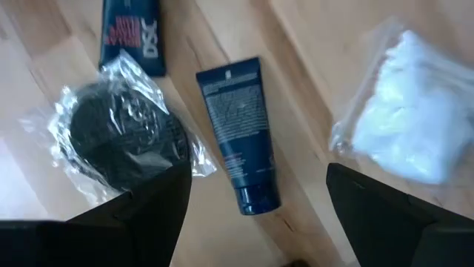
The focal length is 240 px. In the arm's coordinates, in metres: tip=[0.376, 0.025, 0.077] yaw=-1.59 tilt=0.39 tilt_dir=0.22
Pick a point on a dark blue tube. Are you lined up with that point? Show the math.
Dark blue tube: pixel (238, 133)
Going straight down, the gripper lands at: (261, 168)
Error right in the picture ≈ -0.014 m
Error up in the picture ≈ 0.022 m
Picture right, in the arm's axes = (cos(yaw), sin(yaw)) = (cos(-1.59), sin(-1.59)) = (-0.019, -1.000)
Picture up, in the arm's axes = (-sin(yaw), cos(yaw)) = (1.000, -0.019)
Move = error right × picture right + error up × picture up = -0.014 × (-0.019, -1.000) + 0.022 × (1.000, -0.019) = (0.022, 0.014) m
New position = tip + move = (0.376, 0.025) + (0.022, 0.014) = (0.398, 0.039) m
Distance to move = √(0.022² + 0.014²) = 0.026 m
Lined up (within 0.02 m)? 0.026 ≥ 0.02, so no
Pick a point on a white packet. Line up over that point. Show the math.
White packet: pixel (415, 127)
Going straight down, the gripper lands at: (261, 168)
Error right in the picture ≈ 0.099 m
Error up in the picture ≈ 0.026 m
Picture right, in the arm's axes = (cos(yaw), sin(yaw)) = (cos(-1.59), sin(-1.59)) = (-0.019, -1.000)
Picture up, in the arm's axes = (-sin(yaw), cos(yaw)) = (1.000, -0.019)
Move = error right × picture right + error up × picture up = 0.099 × (-0.019, -1.000) + 0.026 × (1.000, -0.019) = (0.024, -0.099) m
New position = tip + move = (0.376, 0.025) + (0.024, -0.099) = (0.400, -0.074) m
Distance to move = √(0.024² + (-0.099)²) = 0.102 m
Lined up already (within 0.02 m)? 0.102 ≥ 0.02, so no
